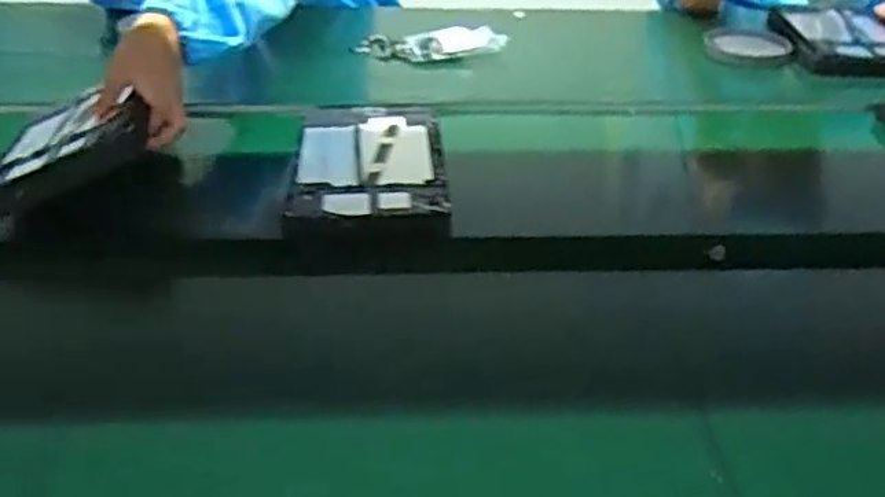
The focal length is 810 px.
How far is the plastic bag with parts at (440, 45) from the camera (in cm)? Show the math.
Edges: (358, 53), (509, 38)
True size: about 21.0 cm
Size in the image = sqrt((509 - 358)^2 + (53 - 38)^2) = 152 px
Distance from the camera = focal length * true size / size in the image = 810 * 21.0 / 152 = 111.9 cm
